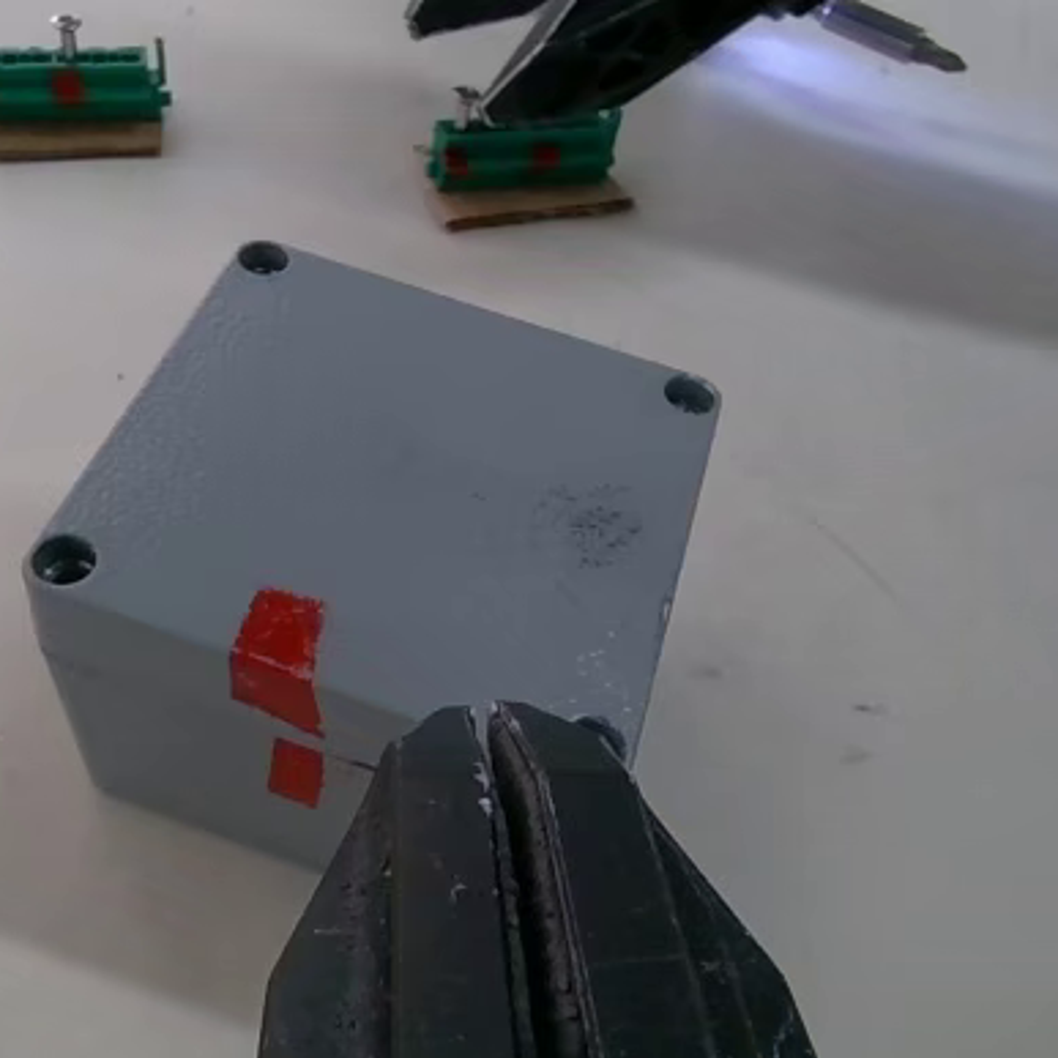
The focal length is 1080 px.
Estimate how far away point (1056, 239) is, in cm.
29.0
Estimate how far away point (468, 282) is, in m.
0.249
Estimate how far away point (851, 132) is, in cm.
30.6
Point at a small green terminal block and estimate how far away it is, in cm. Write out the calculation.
Location: (572, 151)
Edge pixels: (429, 156), (612, 147)
Apparent span = sqrt((612 - 429)^2 + (156 - 147)^2) = 183 px
Physical span ≈ 4.6 cm
Distance from the camera = focal length * physical span / apparent span = 1080 * 4.6 / 183 = 27.1 cm
